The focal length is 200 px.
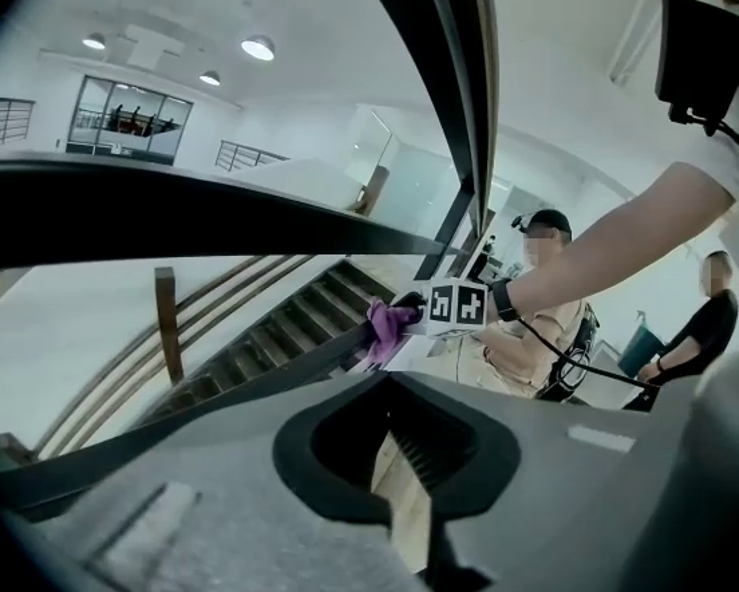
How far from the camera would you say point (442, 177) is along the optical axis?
342.8 centimetres

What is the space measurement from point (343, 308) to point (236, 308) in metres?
1.04

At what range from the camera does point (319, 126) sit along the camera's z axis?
2.74m

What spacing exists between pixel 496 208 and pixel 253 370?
4.39 m

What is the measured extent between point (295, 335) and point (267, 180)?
1.43 m

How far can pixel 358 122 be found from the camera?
251.5 centimetres

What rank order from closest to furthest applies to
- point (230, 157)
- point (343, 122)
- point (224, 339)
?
point (224, 339) < point (343, 122) < point (230, 157)

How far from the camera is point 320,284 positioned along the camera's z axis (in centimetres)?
233.0

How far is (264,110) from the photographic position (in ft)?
11.10

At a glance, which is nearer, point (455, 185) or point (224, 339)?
point (224, 339)

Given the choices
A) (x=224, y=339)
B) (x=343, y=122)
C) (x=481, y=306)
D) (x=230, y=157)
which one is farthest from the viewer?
(x=230, y=157)

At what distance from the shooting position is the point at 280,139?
10.586 feet

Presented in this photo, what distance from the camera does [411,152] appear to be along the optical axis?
357.4 cm

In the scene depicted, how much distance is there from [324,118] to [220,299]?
127.70 inches

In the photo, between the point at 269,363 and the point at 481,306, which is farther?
the point at 269,363

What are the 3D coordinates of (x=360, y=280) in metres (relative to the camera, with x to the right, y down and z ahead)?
(-0.102, -0.178, 2.346)

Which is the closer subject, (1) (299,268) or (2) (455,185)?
(1) (299,268)

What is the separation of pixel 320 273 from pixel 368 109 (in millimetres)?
2747

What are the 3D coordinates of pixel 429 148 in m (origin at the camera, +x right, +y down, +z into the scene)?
(1.153, -2.918, 3.281)

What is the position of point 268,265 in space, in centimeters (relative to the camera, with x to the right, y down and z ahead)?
(-94.5, -26.6, 178.5)

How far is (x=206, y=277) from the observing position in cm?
137.9

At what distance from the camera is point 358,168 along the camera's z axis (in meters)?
3.51

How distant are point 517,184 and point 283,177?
3.74 metres
